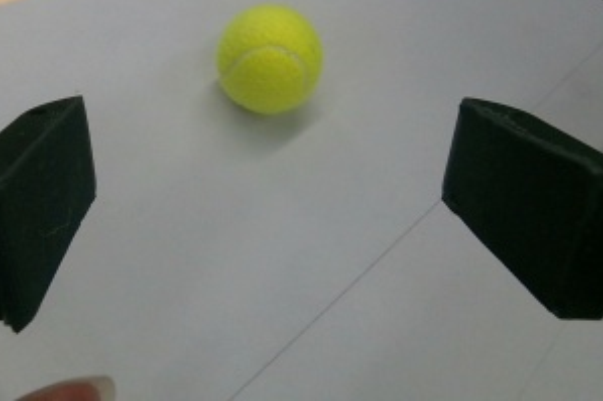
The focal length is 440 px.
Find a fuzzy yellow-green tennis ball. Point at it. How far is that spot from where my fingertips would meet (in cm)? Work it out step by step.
Where the fingertips would meet: pixel (261, 140), depth ≈ 10.8 cm
Fuzzy yellow-green tennis ball: pixel (269, 47), depth ≈ 24.5 cm
Forward = object depth − fingertip depth = 24.5 − 10.8 = 13.7 cm
Right of the fingertips ≈ 1.0 cm
Down from the fingertips ≈ -5.8 cm
Straight-line distance = √(forward² + right² + down²) = √(13.7² + 1.0² + (-5.8)²) = 14.9 cm
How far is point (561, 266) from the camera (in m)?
0.071
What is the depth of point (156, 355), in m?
0.201
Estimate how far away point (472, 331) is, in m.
0.232
